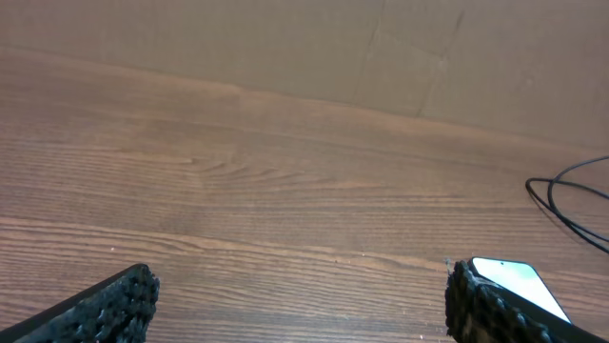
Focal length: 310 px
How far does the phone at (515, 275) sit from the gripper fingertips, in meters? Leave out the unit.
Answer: 0.326
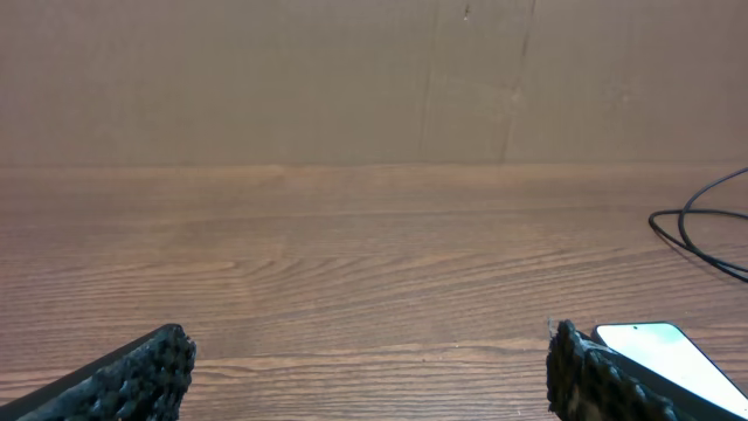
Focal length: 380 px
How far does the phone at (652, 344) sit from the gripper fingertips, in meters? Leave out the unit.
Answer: 0.319
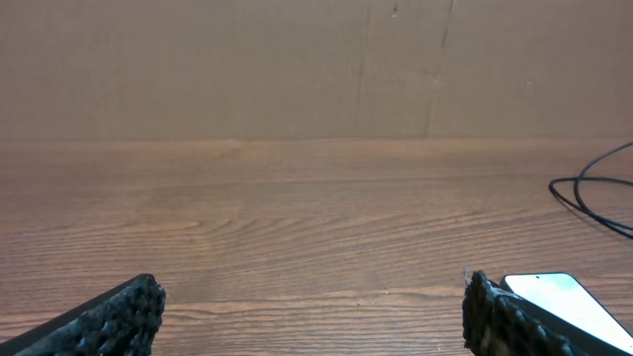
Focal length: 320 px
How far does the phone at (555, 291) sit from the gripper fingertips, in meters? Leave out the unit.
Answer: 0.321
